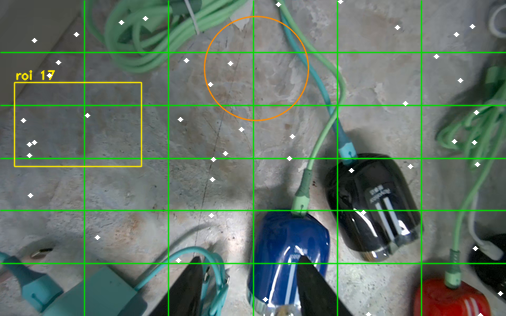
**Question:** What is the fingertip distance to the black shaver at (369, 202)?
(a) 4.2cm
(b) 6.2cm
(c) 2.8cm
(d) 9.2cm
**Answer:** (d) 9.2cm

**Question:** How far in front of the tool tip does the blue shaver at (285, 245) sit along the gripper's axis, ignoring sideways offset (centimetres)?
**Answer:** 2.4cm

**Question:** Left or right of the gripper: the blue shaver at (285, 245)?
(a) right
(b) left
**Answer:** (a) right

